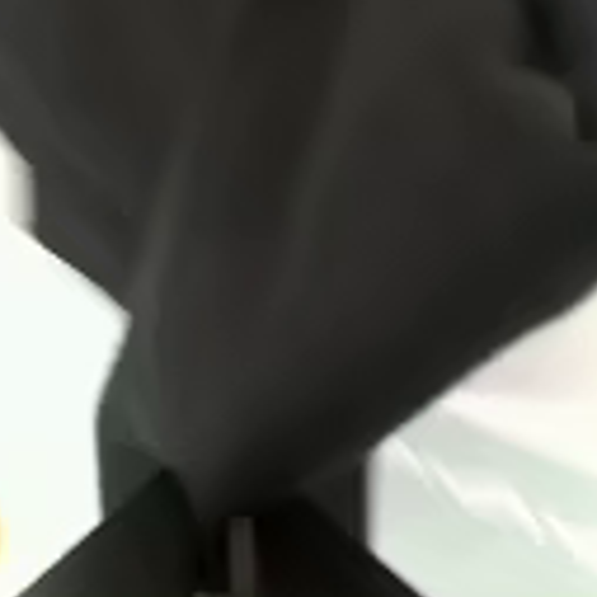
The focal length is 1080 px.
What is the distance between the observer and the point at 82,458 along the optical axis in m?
0.435

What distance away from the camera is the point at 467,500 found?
0.315m

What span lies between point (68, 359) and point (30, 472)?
0.217 feet

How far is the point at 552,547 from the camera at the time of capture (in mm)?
301

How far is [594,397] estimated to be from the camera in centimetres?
28.1

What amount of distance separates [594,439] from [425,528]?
6.6 centimetres

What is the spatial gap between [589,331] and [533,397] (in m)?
0.026

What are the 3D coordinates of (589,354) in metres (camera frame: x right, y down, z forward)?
(0.073, 0.014, 0.279)

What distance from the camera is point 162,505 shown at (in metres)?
0.165

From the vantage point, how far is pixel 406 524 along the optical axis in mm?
331

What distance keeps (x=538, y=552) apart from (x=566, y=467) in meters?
0.029

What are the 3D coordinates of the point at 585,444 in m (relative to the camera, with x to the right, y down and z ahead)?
(0.073, 0.037, 0.286)

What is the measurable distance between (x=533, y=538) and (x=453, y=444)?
0.033 meters

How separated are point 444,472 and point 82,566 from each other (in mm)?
190

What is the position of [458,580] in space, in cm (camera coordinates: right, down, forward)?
(4.7, 8.3, 32.5)

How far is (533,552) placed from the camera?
0.306m

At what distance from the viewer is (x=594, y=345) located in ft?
0.911

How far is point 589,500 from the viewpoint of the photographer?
0.951 feet
